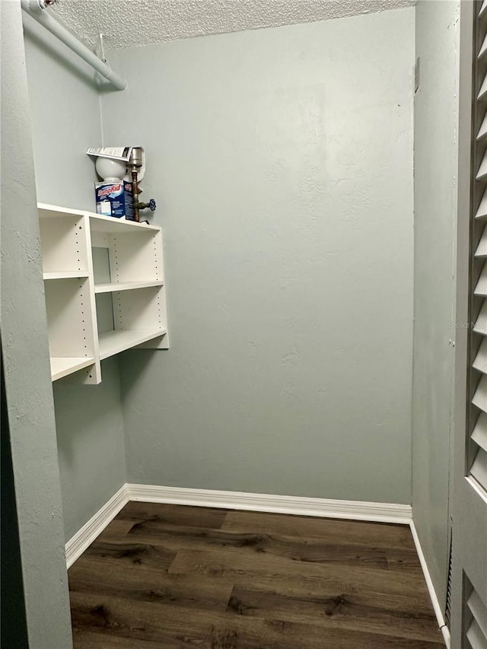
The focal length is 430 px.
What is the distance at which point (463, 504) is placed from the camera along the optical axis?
0.72m

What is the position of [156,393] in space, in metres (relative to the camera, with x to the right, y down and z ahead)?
(-0.49, 0.39, 2.38)

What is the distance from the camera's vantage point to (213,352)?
2.29 m

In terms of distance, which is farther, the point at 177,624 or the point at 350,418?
the point at 350,418

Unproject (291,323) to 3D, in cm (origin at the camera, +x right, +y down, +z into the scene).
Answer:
(24, 0, 219)

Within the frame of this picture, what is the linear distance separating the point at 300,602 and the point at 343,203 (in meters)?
1.74

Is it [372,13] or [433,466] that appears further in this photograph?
[372,13]

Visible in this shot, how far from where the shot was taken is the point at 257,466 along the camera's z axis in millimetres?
2289

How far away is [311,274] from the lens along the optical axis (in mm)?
2137

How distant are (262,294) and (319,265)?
32cm

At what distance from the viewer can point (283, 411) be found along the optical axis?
223cm

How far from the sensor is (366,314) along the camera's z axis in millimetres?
2107

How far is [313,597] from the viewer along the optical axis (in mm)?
1663

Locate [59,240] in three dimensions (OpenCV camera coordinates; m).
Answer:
(-0.73, -0.33, 1.68)

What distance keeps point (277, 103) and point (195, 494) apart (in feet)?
6.86

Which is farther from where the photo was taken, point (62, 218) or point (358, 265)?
point (358, 265)

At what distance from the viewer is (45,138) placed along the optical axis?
184cm

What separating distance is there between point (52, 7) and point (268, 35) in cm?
97

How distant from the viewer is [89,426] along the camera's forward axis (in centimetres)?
214

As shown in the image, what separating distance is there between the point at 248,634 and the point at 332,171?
1963mm

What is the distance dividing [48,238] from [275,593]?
1675 mm
